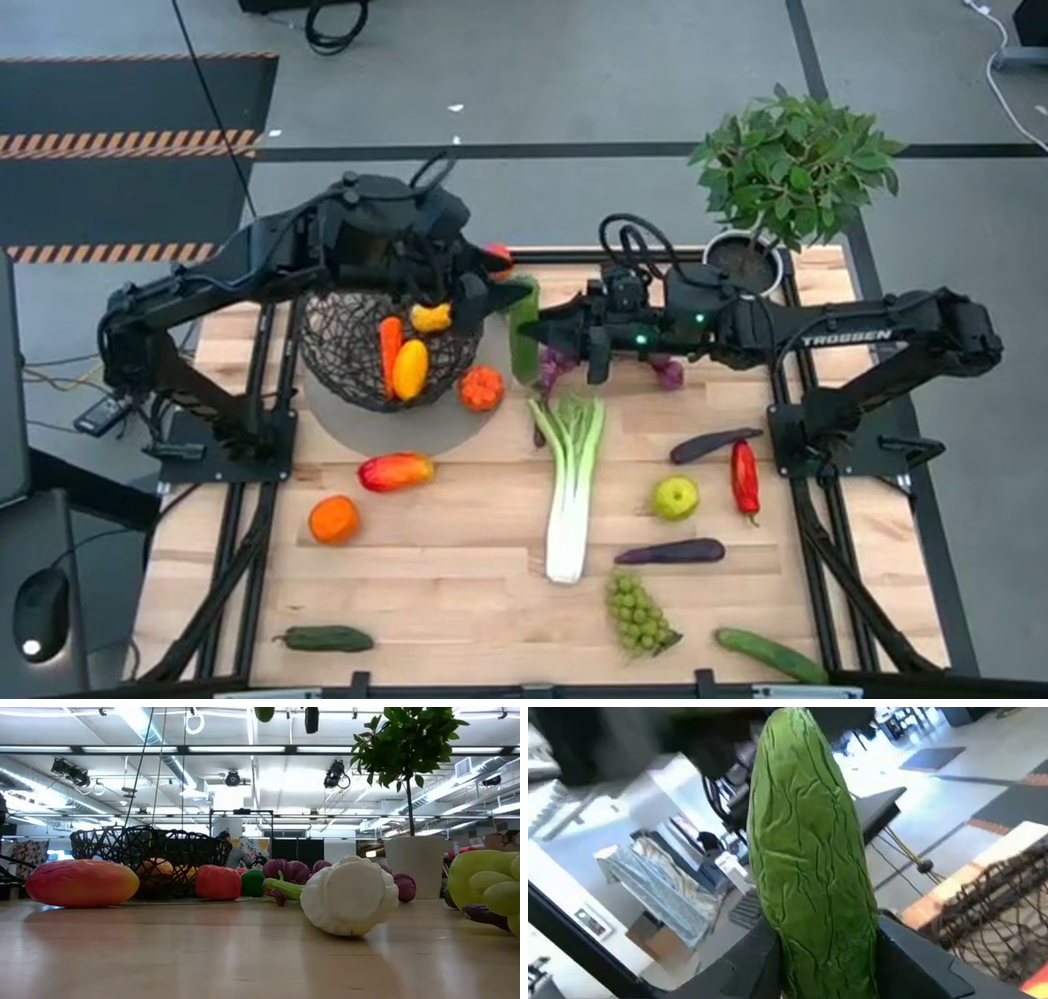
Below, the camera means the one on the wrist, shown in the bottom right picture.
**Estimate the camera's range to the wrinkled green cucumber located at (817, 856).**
8 centimeters

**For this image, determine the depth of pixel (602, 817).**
518 centimeters

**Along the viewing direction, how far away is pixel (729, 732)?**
18 centimeters

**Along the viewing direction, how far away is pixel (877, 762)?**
528 centimeters

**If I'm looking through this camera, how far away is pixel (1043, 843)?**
61 centimeters

